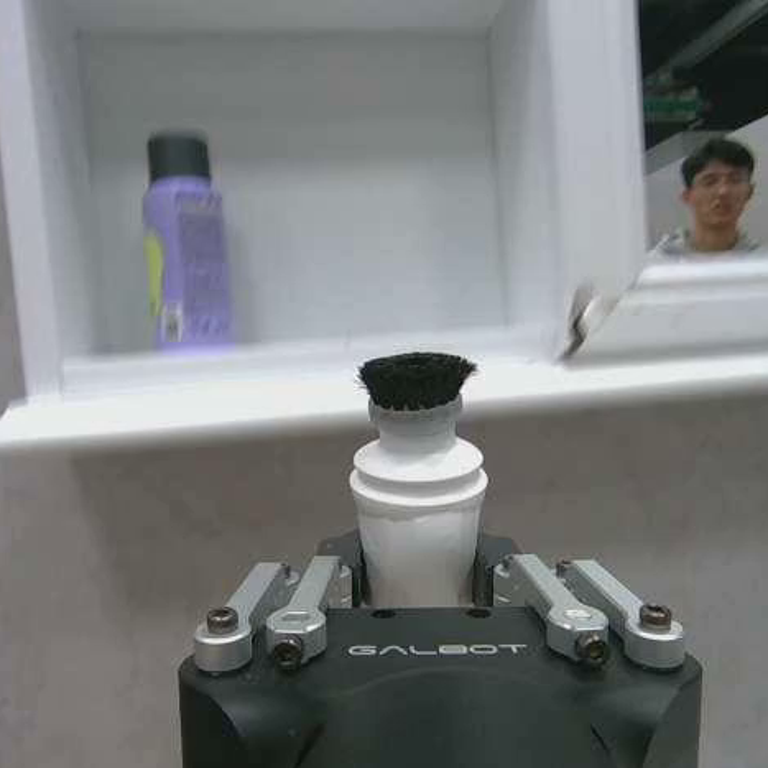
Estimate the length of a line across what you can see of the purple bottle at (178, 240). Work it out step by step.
Physical size ~ 4.2 cm
Endpoints: (146, 244), (224, 236)
Apparent size = sqrt((224 - 146)**2 + (244 - 236)**2) = 78 px
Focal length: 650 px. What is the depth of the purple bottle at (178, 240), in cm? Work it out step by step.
Distance = focal length * physical size / apparent size = 650 * 4.2 / 78 = 35.0 cm
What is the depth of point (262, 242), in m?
0.424
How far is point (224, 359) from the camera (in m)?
0.333
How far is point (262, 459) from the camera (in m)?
0.435
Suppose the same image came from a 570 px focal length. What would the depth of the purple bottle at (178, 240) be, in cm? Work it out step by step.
Distance = focal length * physical size / apparent size = 570 * 4.2 / 78 = 30.7 cm
